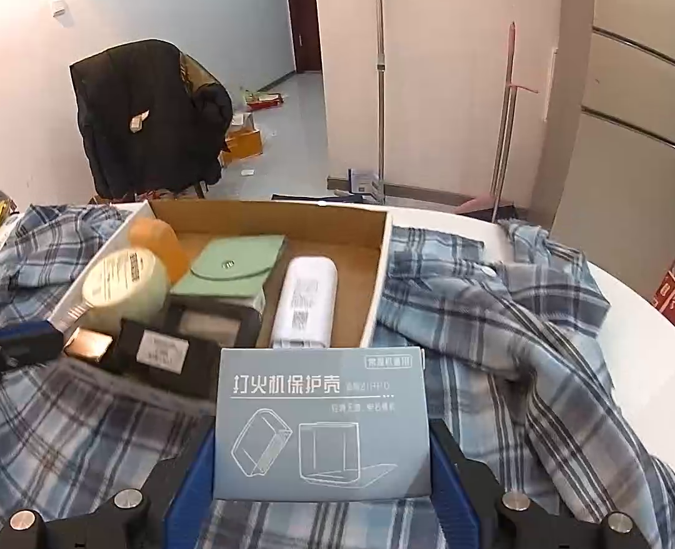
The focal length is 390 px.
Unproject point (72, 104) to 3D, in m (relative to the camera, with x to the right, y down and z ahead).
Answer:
(-1.351, -0.949, 1.518)

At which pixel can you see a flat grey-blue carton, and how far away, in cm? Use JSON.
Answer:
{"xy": [319, 420], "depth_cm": 10.3}

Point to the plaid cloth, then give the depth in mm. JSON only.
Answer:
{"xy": [475, 345], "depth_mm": 239}

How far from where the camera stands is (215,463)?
9.5 cm

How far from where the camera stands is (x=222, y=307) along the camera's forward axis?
0.783 feet

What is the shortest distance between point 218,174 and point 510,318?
1634 millimetres

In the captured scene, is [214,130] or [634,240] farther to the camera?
[214,130]

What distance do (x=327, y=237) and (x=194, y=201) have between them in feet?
0.421

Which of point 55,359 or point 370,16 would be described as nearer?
point 55,359

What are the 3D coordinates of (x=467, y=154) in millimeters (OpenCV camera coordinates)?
(553, -523, 1531)

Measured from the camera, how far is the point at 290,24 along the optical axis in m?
3.628

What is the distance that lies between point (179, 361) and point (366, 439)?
15.0cm

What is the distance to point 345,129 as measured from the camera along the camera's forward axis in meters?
1.651

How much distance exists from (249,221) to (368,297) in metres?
0.130

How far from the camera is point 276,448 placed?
9.8 cm

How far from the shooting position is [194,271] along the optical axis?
11.31 inches

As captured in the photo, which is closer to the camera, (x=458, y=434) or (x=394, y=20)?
(x=458, y=434)

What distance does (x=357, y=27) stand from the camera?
1.316 m

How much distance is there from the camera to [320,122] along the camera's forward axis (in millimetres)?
2623
